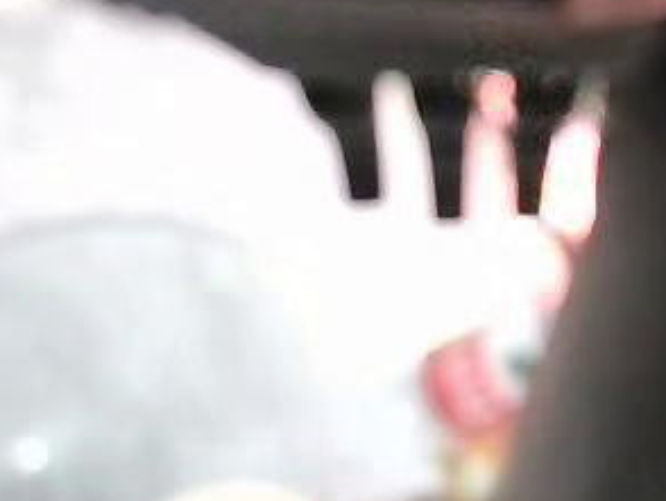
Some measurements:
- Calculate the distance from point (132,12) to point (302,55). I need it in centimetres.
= 1.7
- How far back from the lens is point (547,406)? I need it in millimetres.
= 83
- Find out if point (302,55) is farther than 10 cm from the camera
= No.
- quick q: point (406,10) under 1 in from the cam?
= No.
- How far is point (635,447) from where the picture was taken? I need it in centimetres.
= 6.8
